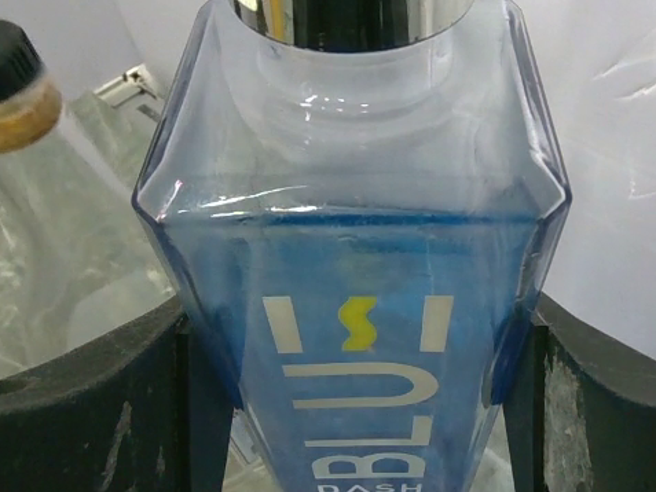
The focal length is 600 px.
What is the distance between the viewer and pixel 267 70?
3.42 inches

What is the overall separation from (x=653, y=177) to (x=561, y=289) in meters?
0.111

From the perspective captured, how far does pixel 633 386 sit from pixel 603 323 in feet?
0.943

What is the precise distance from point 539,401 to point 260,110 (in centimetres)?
7.0

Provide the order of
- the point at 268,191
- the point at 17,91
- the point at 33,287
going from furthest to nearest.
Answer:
the point at 33,287 → the point at 17,91 → the point at 268,191

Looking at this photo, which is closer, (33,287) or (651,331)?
(651,331)

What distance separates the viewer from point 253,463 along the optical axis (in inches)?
13.36

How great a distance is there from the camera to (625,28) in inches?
8.18

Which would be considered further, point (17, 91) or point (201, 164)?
point (17, 91)

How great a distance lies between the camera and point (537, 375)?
0.351 ft

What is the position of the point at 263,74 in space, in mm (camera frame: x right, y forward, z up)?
(-9, 88, 25)

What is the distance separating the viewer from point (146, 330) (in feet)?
0.354

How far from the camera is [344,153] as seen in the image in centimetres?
8.5

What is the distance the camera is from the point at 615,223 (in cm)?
27.5

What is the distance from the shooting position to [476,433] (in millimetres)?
133

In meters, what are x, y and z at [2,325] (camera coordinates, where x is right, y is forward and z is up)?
(-0.211, 0.417, -0.051)

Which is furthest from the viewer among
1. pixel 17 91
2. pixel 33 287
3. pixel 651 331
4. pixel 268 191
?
pixel 33 287

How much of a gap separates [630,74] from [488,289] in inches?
6.80

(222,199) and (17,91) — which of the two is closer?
(222,199)

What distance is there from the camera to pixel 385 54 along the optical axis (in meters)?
0.081

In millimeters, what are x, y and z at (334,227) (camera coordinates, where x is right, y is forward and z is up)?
(1, 83, 3)

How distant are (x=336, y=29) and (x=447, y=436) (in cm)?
9.3

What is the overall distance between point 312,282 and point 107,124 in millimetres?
491
